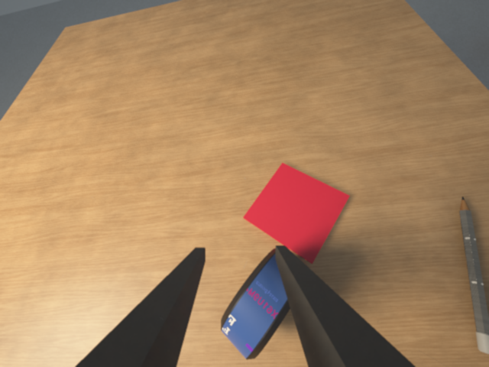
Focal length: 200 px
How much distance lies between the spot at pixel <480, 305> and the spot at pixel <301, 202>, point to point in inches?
7.0 inches
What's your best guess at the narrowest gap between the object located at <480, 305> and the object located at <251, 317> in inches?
5.9 inches
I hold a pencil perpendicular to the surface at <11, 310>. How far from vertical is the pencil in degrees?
0°
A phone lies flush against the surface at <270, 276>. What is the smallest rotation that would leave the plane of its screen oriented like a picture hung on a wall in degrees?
68°
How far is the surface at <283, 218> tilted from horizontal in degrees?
0°
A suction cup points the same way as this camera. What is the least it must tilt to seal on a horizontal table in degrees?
28°
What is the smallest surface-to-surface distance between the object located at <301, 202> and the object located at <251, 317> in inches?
0.9 inches
